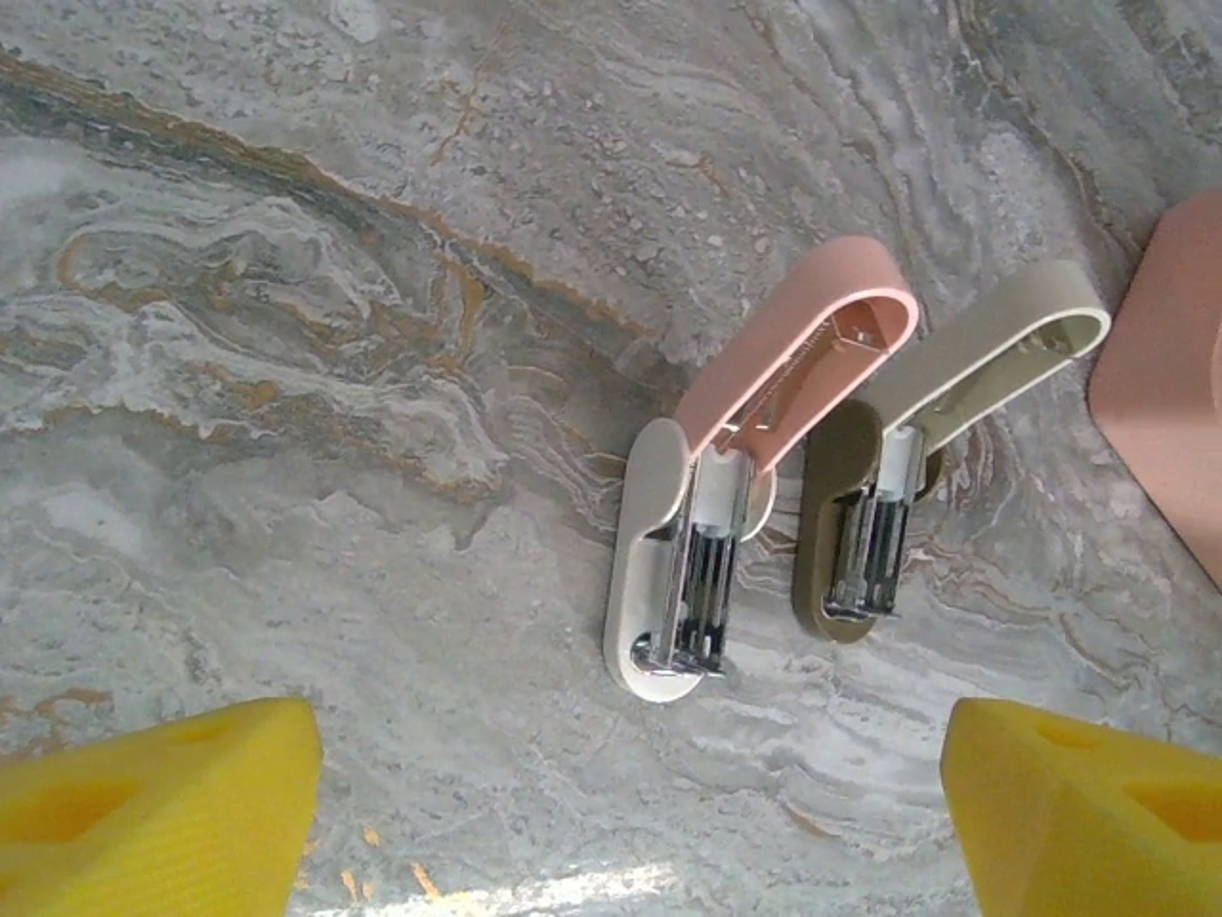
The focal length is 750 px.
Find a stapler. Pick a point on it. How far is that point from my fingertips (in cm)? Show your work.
Where the fingertips would meet: pixel (630, 741), depth ≈ 9.3 cm
Stapler: pixel (837, 316), depth ≈ 13.9 cm
Forward = object depth − fingertip depth = 13.9 − 9.3 = 4.6 cm
Right of the fingertips ≈ 3.9 cm
Down from the fingertips ≈ -6.2 cm
Distance = √(forward² + right² + down²) = √(4.6² + 3.9² + (-6.2)²) = 8.6 cm
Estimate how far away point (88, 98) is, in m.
0.137
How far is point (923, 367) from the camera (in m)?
0.186
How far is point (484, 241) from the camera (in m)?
0.172
